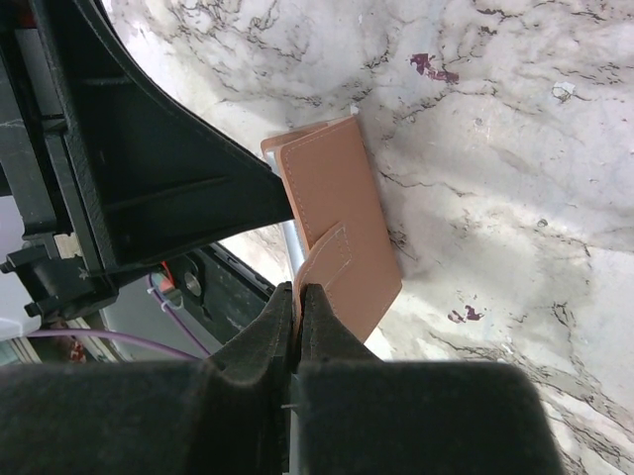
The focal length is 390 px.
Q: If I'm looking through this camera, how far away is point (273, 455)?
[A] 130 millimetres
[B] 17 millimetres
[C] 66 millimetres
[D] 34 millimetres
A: C
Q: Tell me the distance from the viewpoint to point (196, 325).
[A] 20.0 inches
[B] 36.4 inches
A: A
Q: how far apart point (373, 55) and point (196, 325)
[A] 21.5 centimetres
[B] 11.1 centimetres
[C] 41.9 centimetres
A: C
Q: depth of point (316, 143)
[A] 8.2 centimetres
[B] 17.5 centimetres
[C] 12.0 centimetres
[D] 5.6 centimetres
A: B
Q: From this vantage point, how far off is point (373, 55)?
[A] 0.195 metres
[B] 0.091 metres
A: A
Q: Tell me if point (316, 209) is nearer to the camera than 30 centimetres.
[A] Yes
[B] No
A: A
